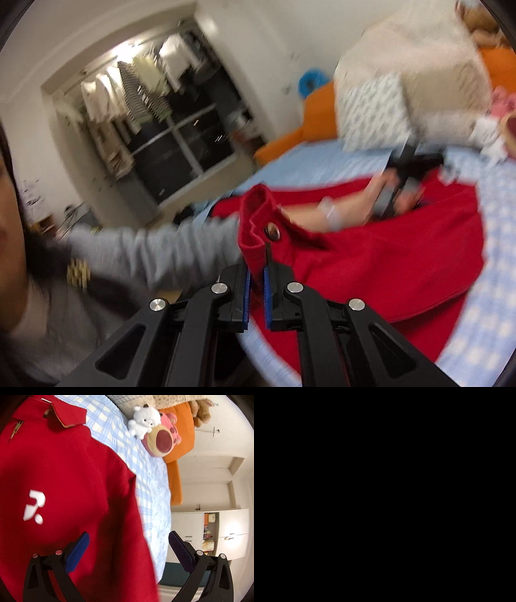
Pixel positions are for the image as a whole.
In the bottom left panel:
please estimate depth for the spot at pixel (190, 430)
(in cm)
44.8 cm

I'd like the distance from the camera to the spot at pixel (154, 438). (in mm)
384 mm

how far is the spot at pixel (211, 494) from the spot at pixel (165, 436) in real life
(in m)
2.052 m

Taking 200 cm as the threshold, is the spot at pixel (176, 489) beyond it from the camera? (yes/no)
no

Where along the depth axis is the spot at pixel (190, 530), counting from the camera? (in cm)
155.9 cm

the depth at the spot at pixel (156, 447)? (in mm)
442 mm

